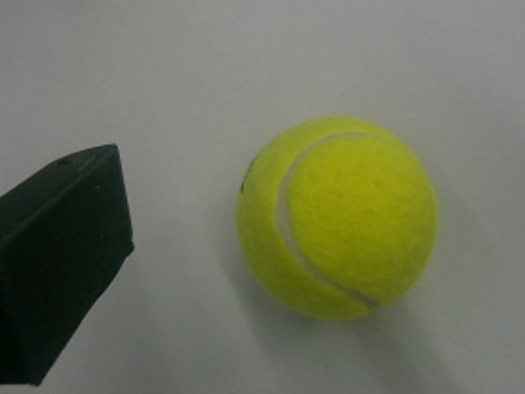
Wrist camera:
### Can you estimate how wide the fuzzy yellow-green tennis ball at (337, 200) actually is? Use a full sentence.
Measured across, the fuzzy yellow-green tennis ball at (337, 200) comes to 60mm.

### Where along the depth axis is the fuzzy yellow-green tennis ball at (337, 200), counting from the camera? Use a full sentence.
The picture puts the fuzzy yellow-green tennis ball at (337, 200) at a depth of 111mm.

